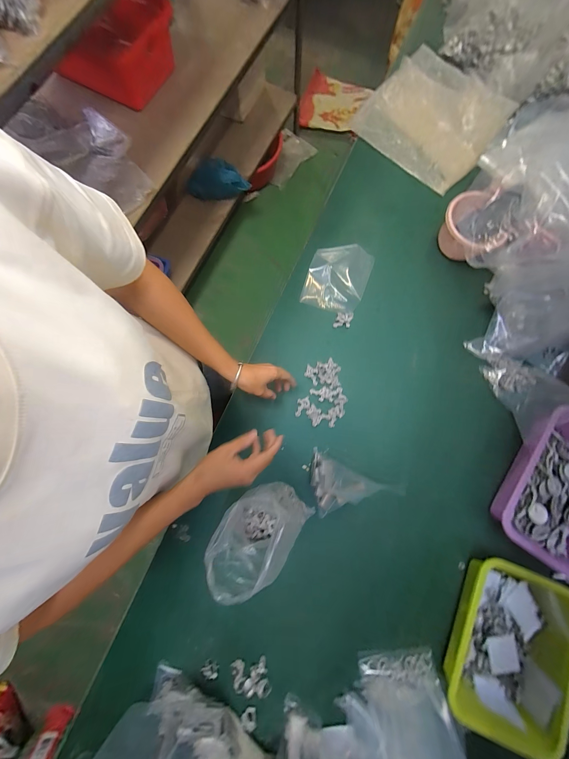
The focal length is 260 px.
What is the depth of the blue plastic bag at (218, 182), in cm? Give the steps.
Edge pixels: (186, 185), (250, 185)
Actual size: about 30.4 cm
Size in pixels = 250 - 186 = 64 px
Distance from the camera = focal length * actual size / size in pixels = 260 * 30.4 / 64 = 123.5 cm
